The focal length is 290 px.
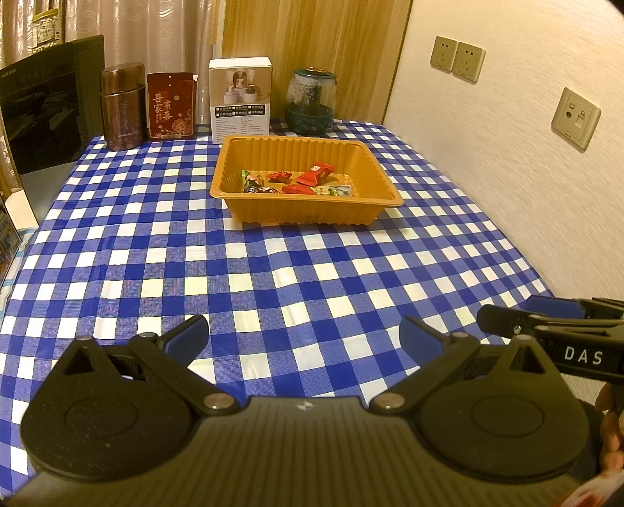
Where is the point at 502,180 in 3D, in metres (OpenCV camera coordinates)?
(0.416, -0.137, 0.495)

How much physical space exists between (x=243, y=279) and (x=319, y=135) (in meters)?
0.496

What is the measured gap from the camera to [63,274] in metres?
0.296

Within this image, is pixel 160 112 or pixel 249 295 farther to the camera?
pixel 160 112

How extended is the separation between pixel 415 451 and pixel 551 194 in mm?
572

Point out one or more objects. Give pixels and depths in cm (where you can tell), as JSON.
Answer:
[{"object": "blue-and-white checked tablecloth", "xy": [273, 273], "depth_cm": 36.9}, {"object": "red box", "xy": [171, 105], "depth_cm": 55.3}, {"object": "white carton", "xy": [240, 98], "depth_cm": 56.4}, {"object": "orange plastic tray", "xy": [304, 213], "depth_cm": 42.3}, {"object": "brown tin", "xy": [121, 107], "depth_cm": 49.3}, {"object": "dark glass jar", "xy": [310, 103]}]

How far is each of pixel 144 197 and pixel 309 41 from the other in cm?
56.9

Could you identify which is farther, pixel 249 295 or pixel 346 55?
pixel 346 55

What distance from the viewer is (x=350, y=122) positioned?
828mm

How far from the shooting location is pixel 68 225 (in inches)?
14.21

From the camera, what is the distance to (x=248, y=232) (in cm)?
41.9

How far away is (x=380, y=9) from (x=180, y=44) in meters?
1.056

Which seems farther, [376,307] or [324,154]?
[324,154]

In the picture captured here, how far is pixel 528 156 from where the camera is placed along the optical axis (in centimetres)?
42.1

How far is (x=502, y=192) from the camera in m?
0.502

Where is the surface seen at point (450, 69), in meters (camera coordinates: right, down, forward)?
(0.360, -0.436, 0.552)

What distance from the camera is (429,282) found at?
385 millimetres

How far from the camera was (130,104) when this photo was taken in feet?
1.651
